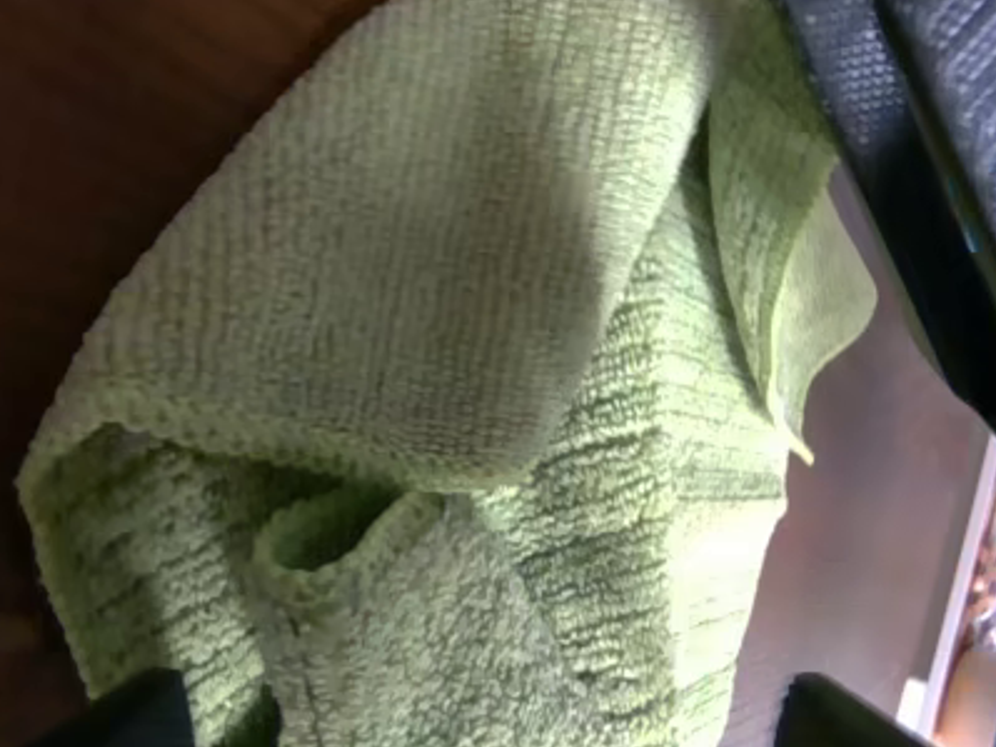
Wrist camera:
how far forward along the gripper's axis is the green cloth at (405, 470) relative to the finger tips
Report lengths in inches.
around 0.7 inches
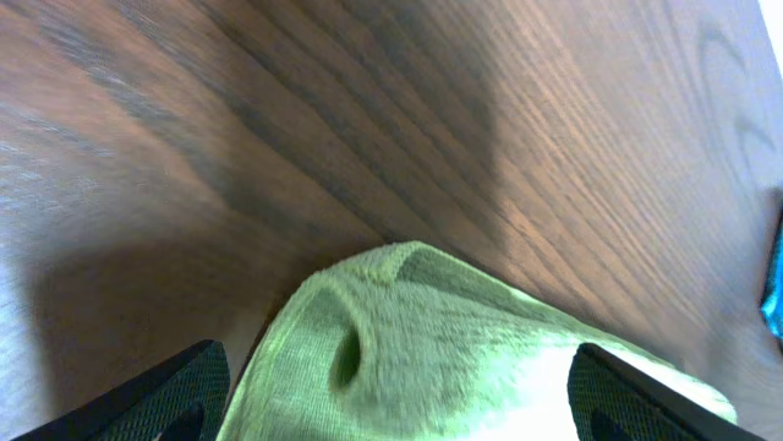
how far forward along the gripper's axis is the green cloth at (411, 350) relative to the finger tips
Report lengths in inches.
around 1.4 inches
